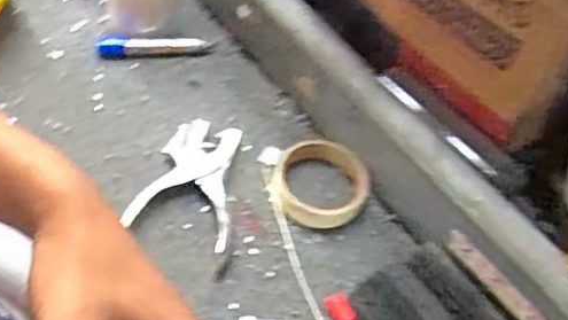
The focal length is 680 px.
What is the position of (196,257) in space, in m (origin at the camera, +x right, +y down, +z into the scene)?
(-0.077, 0.086, 0.590)

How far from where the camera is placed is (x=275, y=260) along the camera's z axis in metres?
0.600

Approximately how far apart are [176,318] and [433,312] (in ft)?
0.945

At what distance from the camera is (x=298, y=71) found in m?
0.693

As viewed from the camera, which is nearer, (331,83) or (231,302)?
(231,302)

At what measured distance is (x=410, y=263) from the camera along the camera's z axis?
0.581m

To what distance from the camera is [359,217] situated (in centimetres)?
64.6

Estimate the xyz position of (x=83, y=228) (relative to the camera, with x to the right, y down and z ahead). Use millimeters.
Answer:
(-98, 34, 320)

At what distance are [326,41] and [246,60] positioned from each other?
10.8 cm

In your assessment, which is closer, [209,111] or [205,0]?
[209,111]

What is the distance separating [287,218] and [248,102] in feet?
0.472

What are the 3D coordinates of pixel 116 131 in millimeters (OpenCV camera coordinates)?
(-167, -29, 661)

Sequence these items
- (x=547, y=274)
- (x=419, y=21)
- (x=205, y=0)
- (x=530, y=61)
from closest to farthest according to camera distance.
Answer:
(x=547, y=274)
(x=530, y=61)
(x=419, y=21)
(x=205, y=0)

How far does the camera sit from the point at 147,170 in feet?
2.101

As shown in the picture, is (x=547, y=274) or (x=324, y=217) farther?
(x=324, y=217)

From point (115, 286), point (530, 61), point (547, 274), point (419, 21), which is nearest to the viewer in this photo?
point (115, 286)

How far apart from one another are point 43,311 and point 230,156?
0.371m

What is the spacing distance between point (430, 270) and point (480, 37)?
0.206 meters

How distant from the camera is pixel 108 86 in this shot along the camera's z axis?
0.703 metres

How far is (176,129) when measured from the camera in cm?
67.5

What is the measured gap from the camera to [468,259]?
582 mm

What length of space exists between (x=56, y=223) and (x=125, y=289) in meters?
0.047

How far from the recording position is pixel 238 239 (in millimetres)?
603
